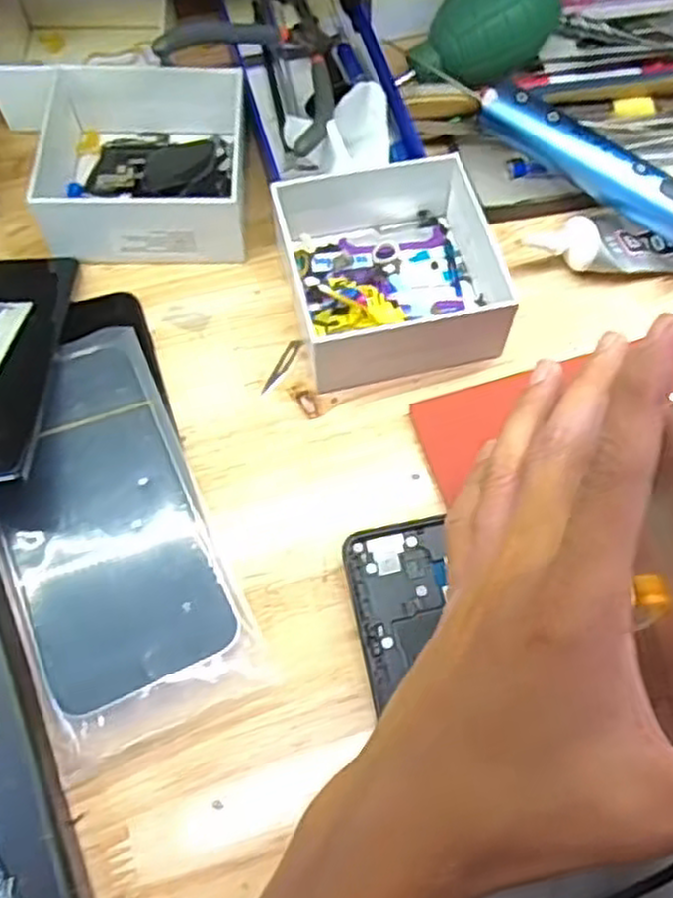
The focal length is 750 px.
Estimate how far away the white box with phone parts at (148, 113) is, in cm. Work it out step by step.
Edge pixels: (32, 164), (243, 164)
Physical size ≈ 11.6 cm
Size in pixels = 243 - 32 = 211 px
Distance from the camera = focal length · physical size / size in pixels = 750 · 11.6 / 211 = 41.2 cm
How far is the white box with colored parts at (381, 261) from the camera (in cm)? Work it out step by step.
Edge pixels: (291, 289), (498, 245)
Physical size ≈ 11.2 cm
Size in pixels = √((498 - 291)² + (289 - 245)²) = 212 px
Distance from the camera = focal length · physical size / size in pixels = 750 · 11.2 / 212 = 39.6 cm
